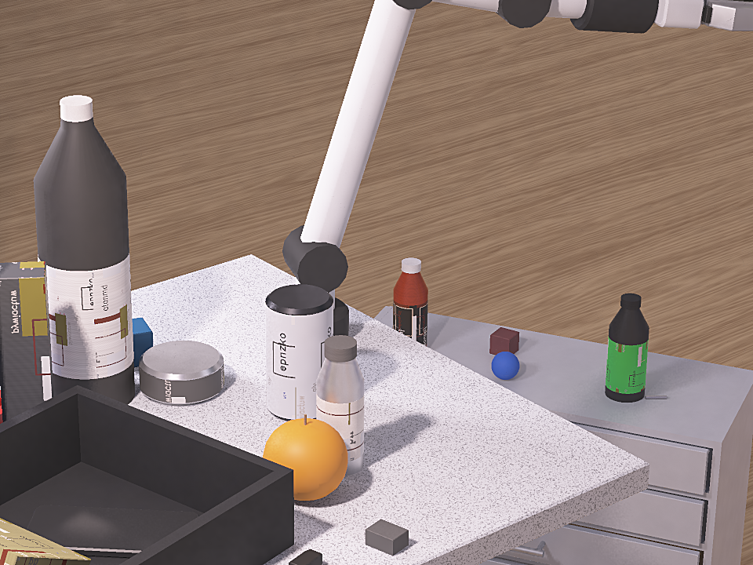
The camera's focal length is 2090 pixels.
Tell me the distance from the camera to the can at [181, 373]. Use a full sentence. The can at [181, 373] sits 207 cm from the camera.
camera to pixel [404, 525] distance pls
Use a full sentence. The camera is separated from pixel [404, 525] by 187 cm.
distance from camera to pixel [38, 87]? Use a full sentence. The estimated depth of pixel [38, 87] from the camera is 574 cm.
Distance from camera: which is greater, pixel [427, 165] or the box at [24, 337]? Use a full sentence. Looking at pixel [427, 165] and the box at [24, 337], the one further back is pixel [427, 165].
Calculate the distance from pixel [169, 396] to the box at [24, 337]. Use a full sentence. The real-world distance between pixel [169, 396] and the box at [24, 337] is approximately 20 cm.
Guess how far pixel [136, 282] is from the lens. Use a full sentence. The depth of pixel [136, 282] is 456 cm.
